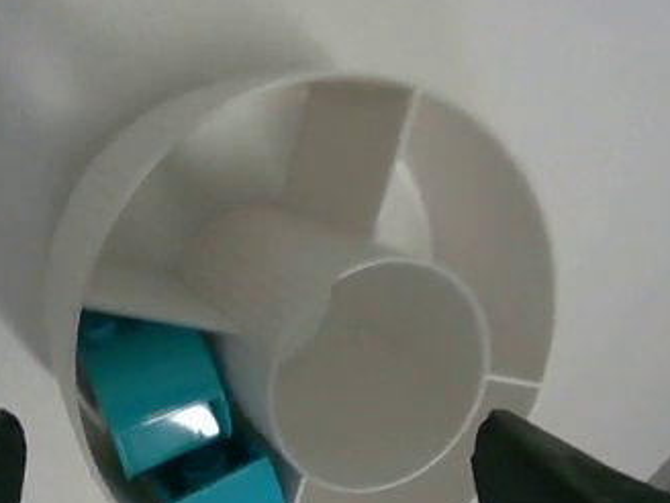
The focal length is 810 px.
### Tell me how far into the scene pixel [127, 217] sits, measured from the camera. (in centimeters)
I'd say 26.7 centimeters.

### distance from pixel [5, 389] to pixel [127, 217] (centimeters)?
About 7.7 centimeters.

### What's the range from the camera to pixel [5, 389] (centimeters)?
27.4 centimeters.

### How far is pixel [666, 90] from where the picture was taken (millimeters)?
Somewhere near 380 millimeters.

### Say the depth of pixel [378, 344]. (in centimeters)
Looks like 25.4 centimeters.

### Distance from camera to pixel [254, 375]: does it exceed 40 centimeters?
no

